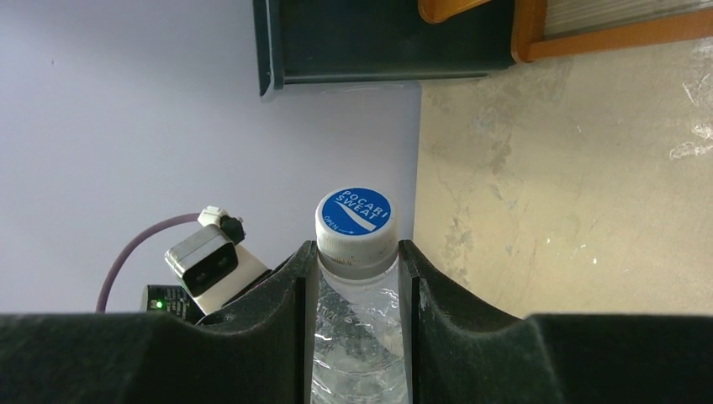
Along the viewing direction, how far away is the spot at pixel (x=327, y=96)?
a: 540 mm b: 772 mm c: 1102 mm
b
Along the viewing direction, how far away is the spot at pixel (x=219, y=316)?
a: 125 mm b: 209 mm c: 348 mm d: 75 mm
d
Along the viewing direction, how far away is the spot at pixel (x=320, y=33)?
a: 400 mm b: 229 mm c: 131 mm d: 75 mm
a
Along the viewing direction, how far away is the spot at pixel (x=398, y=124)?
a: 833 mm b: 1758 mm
a
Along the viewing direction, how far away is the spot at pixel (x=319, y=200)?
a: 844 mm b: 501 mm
a
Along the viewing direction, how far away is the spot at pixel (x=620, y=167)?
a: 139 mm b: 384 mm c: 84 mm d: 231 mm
b
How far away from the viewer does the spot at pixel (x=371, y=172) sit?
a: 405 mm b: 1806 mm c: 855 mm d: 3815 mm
c
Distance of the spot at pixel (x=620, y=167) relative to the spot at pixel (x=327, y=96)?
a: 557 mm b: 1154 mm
a
